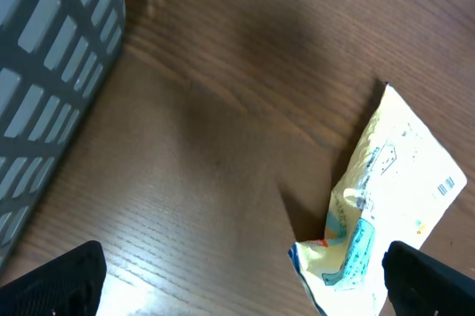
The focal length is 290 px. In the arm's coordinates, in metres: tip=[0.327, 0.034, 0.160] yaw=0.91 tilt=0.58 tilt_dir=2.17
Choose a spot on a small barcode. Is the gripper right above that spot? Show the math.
Small barcode: pixel (446, 186)
Going straight down, the gripper lands at: (203, 209)
Error right in the image ≈ 0.221 m
Error up in the image ≈ 0.024 m
Image right, in the arm's axes = (cos(yaw), sin(yaw)) = (cos(0.91), sin(0.91)) = (0.614, 0.790)
Image up, in the arm's axes = (-sin(yaw), cos(yaw)) = (-0.790, 0.614)
Move = error right × image right + error up × image up = 0.221 × (0.614, 0.790) + 0.024 × (-0.790, 0.614) = (0.117, 0.189) m
Goal = tip + move = (0.327, 0.034) + (0.117, 0.189) = (0.444, 0.223) m
Length of the move = √(0.117² + 0.189²) = 0.222 m
Lined up (within 0.02 m)? 0.222 ≥ 0.02, so no
